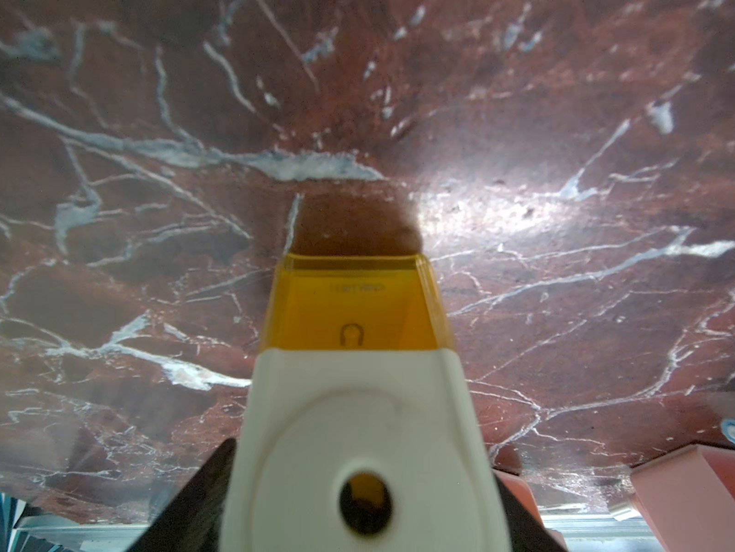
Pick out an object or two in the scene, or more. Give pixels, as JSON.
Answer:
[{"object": "amber tray", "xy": [356, 306]}]

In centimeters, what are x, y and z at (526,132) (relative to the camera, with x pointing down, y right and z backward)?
(-3.3, 3.9, -8.0)

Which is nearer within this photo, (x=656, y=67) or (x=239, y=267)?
(x=656, y=67)

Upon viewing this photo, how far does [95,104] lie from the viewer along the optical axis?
67mm

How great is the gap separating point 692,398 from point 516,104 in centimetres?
19.1

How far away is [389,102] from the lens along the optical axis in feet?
0.238

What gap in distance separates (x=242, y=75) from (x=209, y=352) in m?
0.104

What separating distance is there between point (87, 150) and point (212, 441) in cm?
17.1

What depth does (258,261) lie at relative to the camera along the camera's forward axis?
3.90 inches

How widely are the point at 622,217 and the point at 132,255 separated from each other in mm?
152

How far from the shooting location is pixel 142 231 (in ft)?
0.291

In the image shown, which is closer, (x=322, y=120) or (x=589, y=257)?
(x=322, y=120)

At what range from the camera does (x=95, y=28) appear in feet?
0.192

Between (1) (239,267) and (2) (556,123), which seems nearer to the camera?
(2) (556,123)

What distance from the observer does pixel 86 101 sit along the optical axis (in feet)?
0.217

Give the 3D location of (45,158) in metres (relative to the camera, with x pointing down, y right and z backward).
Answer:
(-0.029, -0.084, -0.073)

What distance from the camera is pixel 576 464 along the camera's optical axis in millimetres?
230

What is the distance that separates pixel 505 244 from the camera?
10.1 cm
